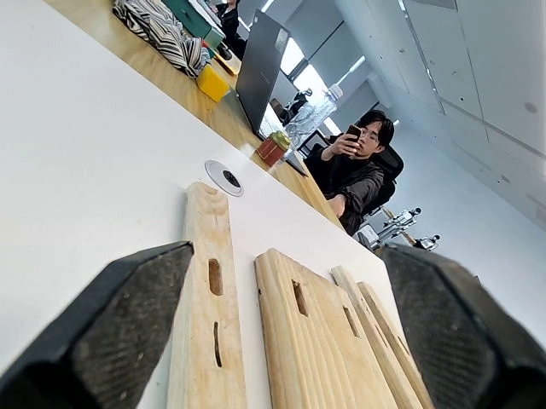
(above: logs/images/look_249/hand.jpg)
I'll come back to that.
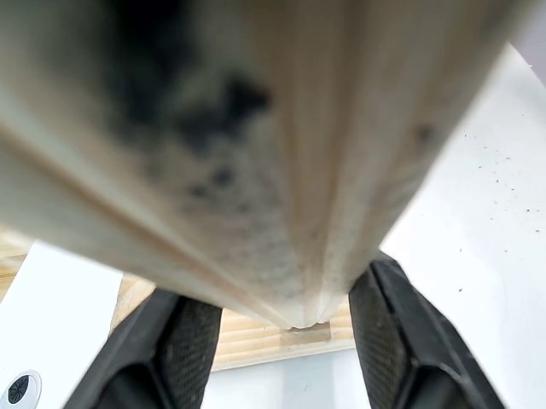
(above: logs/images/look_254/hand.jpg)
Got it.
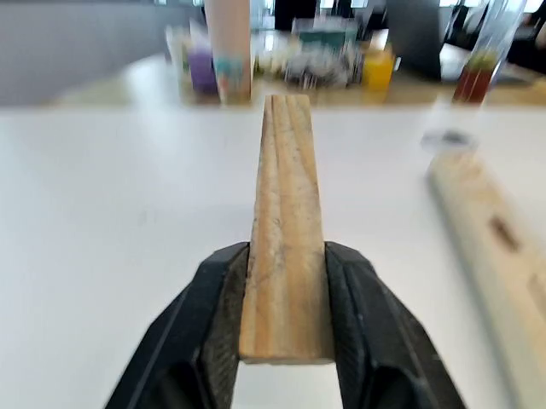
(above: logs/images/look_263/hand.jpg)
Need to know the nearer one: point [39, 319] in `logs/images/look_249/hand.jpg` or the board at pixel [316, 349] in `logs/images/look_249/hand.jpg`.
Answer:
point [39, 319] in `logs/images/look_249/hand.jpg`
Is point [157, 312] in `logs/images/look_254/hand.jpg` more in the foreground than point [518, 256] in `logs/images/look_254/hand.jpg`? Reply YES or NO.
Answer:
YES.
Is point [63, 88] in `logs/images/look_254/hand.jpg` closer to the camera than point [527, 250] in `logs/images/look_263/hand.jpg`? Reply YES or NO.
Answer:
YES.
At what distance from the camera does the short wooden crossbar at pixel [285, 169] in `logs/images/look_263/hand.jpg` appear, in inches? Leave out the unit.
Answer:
4.8
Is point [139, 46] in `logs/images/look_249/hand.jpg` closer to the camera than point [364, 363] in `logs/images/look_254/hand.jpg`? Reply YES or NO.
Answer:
NO.
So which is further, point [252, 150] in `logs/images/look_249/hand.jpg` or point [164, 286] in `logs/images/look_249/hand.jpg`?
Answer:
point [252, 150] in `logs/images/look_249/hand.jpg`
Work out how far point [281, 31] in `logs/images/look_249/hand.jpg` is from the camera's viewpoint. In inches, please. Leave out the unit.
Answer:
22.9
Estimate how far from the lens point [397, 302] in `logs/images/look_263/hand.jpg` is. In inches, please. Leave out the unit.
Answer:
2.5
